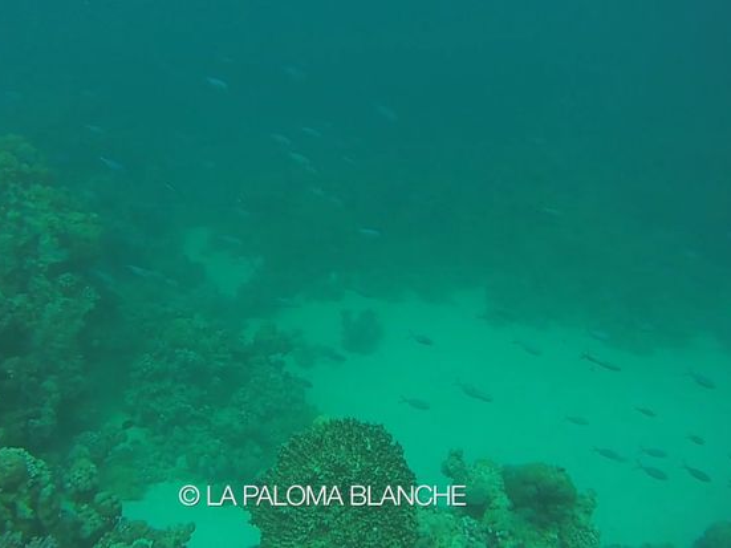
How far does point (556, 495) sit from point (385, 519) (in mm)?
3000

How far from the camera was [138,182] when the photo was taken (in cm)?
2520

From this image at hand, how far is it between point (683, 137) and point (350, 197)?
90.2 feet

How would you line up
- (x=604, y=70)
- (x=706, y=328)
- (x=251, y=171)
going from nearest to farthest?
(x=706, y=328) → (x=251, y=171) → (x=604, y=70)

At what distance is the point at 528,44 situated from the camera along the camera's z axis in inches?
2625

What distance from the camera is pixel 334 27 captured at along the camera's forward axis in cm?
7733

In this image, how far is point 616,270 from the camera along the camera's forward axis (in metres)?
27.1

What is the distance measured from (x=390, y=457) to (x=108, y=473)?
649 cm

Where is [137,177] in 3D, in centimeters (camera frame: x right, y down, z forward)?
(-1098, -466, 2585)

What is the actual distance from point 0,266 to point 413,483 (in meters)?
8.83

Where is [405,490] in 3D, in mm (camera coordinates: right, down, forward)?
(408, 2273, 5874)

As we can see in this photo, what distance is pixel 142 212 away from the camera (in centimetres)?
2090

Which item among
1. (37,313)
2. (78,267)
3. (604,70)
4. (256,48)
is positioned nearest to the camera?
(37,313)

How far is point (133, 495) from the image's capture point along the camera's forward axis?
9.63 metres

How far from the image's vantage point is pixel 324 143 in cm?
3945

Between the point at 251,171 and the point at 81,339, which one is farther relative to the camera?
the point at 251,171

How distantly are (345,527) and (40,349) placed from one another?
23.5 ft

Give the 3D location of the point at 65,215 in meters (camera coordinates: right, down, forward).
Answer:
(-6.99, -1.36, 12.41)

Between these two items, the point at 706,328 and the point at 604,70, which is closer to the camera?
the point at 706,328

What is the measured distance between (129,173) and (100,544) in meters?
22.4

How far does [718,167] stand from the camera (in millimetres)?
37105

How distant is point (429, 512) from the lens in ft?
22.5

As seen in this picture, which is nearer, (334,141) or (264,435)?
(264,435)
